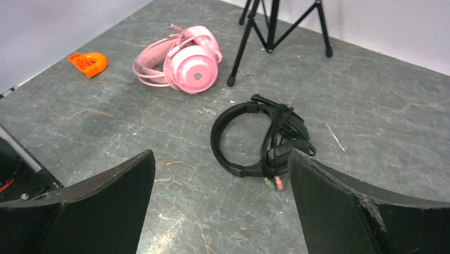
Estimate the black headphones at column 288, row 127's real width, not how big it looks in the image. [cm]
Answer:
17.1 cm
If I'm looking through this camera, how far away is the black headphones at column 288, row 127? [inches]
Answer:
15.8 in
